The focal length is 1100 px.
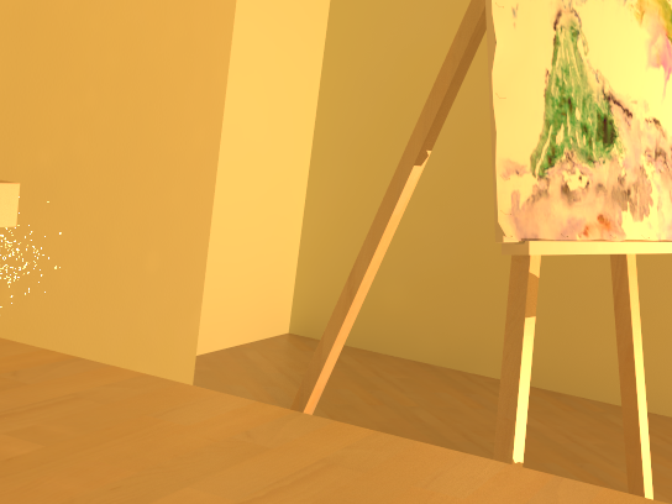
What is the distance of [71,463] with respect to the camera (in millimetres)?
639

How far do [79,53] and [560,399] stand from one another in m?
3.31

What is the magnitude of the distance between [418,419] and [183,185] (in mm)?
2398

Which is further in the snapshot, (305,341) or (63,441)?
(305,341)

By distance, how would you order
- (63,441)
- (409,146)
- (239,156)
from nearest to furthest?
(63,441)
(409,146)
(239,156)

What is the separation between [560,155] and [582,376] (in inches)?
77.4

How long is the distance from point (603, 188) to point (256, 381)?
5.47 feet

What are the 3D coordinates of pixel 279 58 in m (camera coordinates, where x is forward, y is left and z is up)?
(4.34, 0.22, 0.76)

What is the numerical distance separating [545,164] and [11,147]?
1.55 metres

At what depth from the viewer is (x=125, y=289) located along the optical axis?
128cm

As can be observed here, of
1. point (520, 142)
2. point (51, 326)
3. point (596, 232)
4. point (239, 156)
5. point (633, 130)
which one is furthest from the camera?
point (239, 156)

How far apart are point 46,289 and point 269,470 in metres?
0.56

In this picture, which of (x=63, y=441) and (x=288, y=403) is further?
(x=288, y=403)

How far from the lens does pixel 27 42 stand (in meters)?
1.08

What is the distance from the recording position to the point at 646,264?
412cm

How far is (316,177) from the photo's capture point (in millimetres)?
4708

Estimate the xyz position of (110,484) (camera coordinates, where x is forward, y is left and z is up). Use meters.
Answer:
(0.61, 0.12, -0.13)

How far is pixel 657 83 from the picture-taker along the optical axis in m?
2.90

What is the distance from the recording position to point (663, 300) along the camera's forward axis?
4.10 meters

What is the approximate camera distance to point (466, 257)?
175 inches

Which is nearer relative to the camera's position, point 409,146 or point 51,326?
point 51,326

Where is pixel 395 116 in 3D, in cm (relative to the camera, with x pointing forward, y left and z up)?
(454, -25, 56)

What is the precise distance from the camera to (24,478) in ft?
1.99
